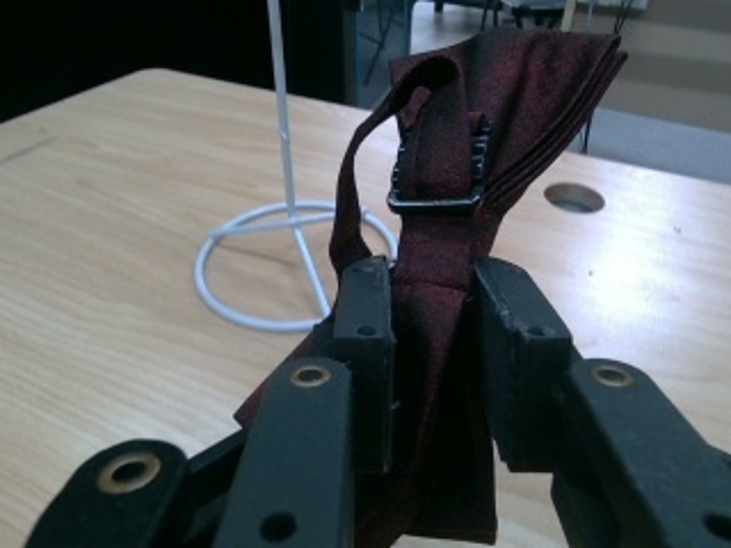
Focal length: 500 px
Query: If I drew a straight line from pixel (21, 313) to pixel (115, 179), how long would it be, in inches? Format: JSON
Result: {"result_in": 6.3}
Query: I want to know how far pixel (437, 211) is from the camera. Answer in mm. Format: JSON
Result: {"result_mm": 97}
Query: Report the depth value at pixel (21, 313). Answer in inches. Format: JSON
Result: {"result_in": 12.1}
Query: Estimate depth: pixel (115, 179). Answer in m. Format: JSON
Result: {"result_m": 0.430}
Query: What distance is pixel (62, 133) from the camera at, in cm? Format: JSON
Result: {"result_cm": 50.0}
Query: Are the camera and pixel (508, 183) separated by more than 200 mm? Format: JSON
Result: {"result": false}
